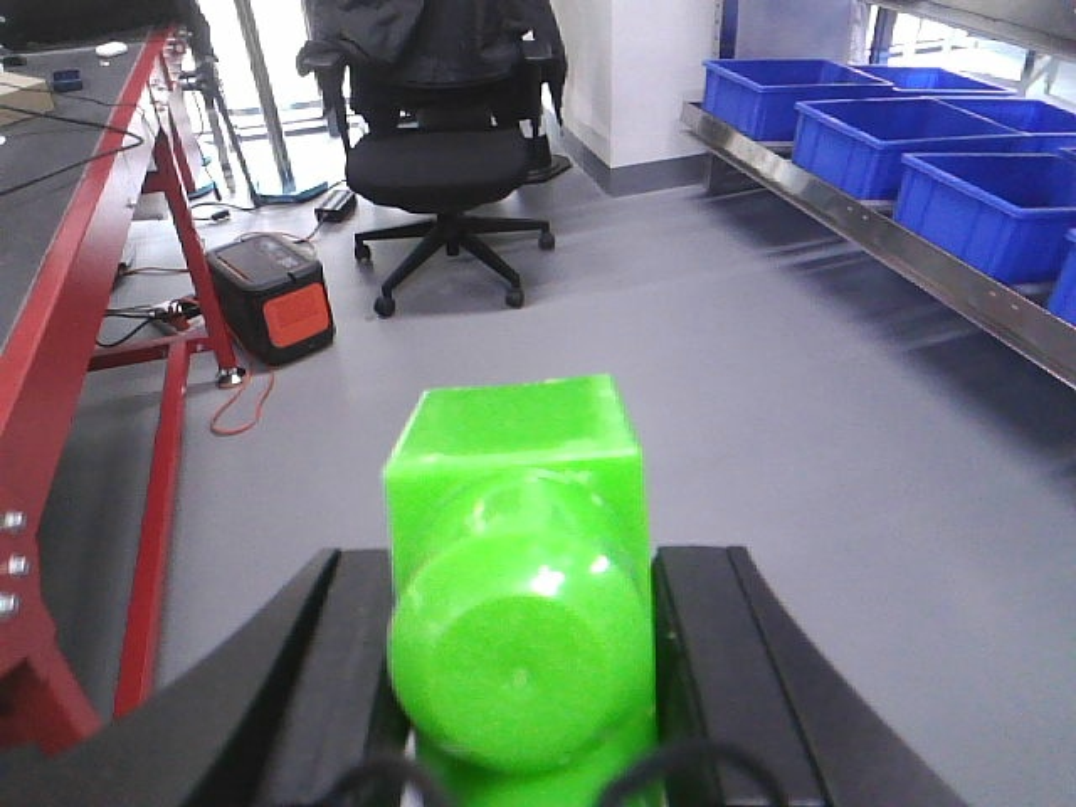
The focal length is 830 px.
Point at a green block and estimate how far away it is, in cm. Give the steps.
Location: (511, 506)
Edges: (393, 598), (651, 588)
Size in the image = sqrt((651 - 393)**2 + (598 - 588)**2) = 258 px
Physical size ~ 2.9 cm
Distance = focal length * physical size / size in the image = 830 * 2.9 / 258 = 9.3 cm
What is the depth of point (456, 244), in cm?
262.2
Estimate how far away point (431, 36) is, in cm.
243.5
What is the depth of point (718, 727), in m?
0.079
